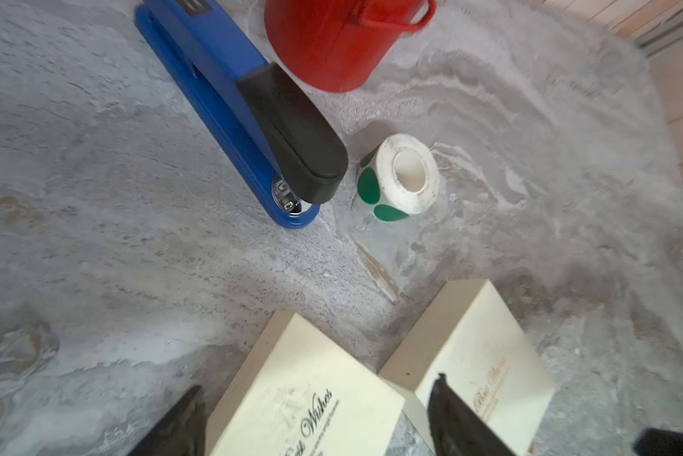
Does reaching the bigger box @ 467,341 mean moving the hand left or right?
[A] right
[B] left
[A] right
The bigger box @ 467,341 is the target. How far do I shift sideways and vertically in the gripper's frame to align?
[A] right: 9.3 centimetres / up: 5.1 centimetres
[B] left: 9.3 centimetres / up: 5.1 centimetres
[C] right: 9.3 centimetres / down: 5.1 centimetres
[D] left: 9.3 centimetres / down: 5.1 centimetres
[C] right: 9.3 centimetres / down: 5.1 centimetres
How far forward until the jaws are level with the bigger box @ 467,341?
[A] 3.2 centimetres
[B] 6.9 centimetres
[B] 6.9 centimetres
